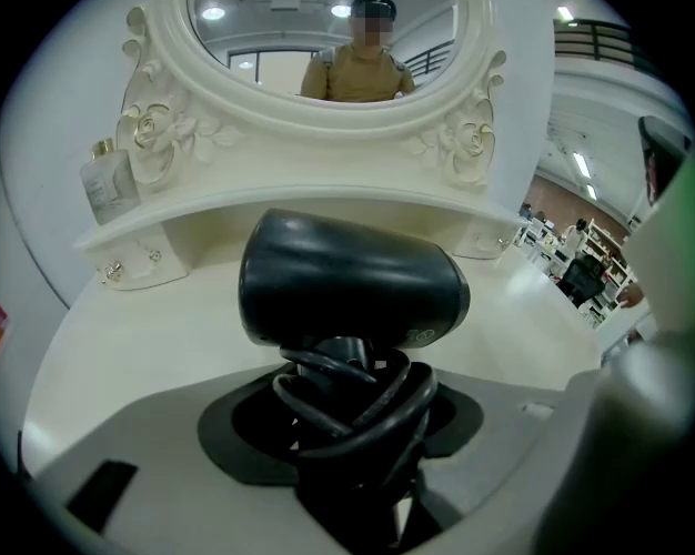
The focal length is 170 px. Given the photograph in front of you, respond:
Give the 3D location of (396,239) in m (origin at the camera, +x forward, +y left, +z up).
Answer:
(0.091, -0.028, 0.022)

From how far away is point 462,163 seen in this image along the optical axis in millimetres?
246

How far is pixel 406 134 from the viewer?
20.9 centimetres

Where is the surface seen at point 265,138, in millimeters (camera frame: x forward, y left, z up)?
(171, 108, 186)

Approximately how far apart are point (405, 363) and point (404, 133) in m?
0.305

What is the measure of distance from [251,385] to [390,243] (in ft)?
0.329

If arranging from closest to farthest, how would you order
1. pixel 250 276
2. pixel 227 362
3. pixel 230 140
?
pixel 250 276 → pixel 227 362 → pixel 230 140

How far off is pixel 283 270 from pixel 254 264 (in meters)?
0.013

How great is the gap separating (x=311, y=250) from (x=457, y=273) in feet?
0.290

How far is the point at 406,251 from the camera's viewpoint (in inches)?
3.46

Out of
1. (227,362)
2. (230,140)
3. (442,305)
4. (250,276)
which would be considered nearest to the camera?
(250,276)

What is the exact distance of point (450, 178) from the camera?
10.38 inches

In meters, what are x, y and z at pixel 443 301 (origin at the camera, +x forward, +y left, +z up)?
(0.088, -0.055, -0.014)

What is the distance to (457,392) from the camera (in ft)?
0.202

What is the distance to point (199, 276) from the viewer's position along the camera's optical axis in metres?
0.168

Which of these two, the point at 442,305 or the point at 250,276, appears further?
the point at 442,305

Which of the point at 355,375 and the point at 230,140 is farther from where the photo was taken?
the point at 230,140

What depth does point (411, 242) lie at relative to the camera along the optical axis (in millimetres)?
94

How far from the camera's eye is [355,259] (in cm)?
7.7

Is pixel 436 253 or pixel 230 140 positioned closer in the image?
pixel 436 253

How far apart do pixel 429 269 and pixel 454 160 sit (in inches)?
11.99

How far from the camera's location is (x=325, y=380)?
0.078 m
